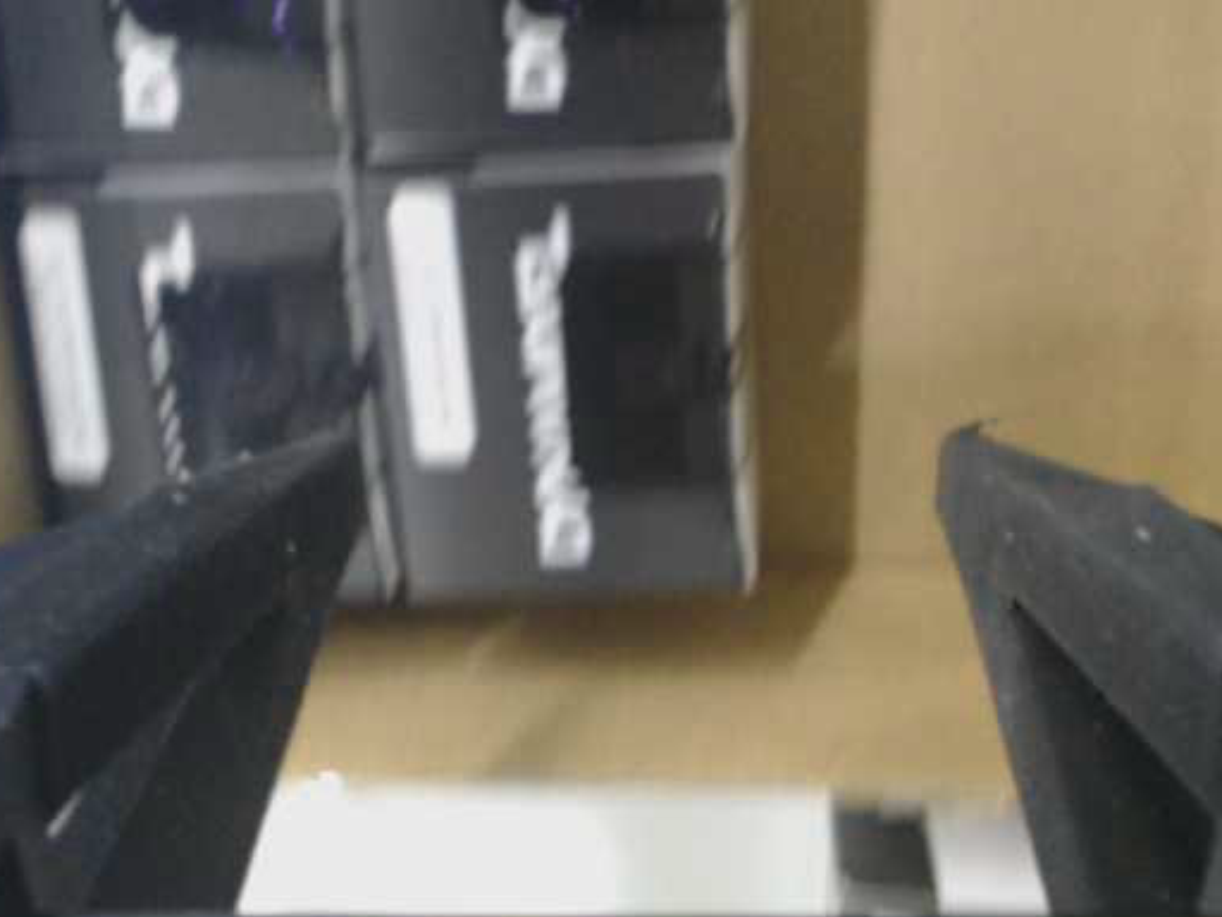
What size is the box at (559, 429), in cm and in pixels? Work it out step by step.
Actual size ≈ 5.8 cm
Opposite edges: (547, 178), (567, 595)
Apparent size = √((567 − 547)² + (595 − 178)²) = 417 px
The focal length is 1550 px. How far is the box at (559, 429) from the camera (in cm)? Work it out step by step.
Depth = focal length × actual size / apparent size = 1550 × 5.8 / 417 = 21.6 cm
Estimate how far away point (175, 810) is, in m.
0.122
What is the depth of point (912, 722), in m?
0.216
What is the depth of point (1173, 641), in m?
0.101
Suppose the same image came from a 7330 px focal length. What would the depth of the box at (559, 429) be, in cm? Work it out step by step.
Depth = focal length × actual size / apparent size = 7330 × 5.8 / 417 = 102.0 cm
